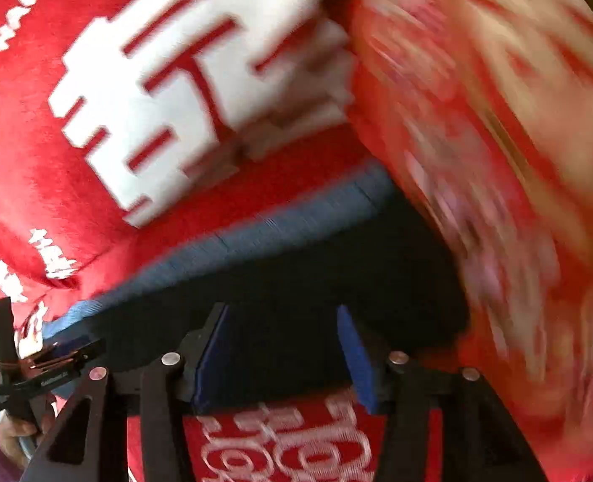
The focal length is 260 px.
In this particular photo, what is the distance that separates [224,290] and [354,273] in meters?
0.107

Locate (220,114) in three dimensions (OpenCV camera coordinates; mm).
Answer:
(-76, -129, 233)

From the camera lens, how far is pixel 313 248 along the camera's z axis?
0.199m

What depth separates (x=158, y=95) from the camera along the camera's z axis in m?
0.205

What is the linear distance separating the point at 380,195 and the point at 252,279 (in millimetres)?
122

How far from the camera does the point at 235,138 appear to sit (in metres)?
0.264

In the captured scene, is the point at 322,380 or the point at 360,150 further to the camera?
the point at 360,150

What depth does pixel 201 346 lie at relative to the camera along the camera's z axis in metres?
0.078

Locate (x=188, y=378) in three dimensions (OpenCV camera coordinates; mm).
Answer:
(-32, 41, 64)

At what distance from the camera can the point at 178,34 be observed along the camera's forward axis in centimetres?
17.2

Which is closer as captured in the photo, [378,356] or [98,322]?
[378,356]

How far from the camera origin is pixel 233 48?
7.47 inches

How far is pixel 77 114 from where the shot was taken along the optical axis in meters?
0.193

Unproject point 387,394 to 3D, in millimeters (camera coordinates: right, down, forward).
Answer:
(27, 45, 64)

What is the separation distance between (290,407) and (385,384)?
124mm

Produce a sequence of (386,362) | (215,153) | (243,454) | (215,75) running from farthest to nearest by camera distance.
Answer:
1. (215,153)
2. (215,75)
3. (243,454)
4. (386,362)

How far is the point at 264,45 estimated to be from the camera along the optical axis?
0.630 feet

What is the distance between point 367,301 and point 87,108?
0.343 metres

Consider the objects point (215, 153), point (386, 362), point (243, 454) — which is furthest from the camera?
point (215, 153)

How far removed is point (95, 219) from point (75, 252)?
112 millimetres

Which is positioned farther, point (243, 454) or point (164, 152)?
point (164, 152)

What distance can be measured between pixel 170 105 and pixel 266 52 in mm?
109

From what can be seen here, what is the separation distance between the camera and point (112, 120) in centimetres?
20.8
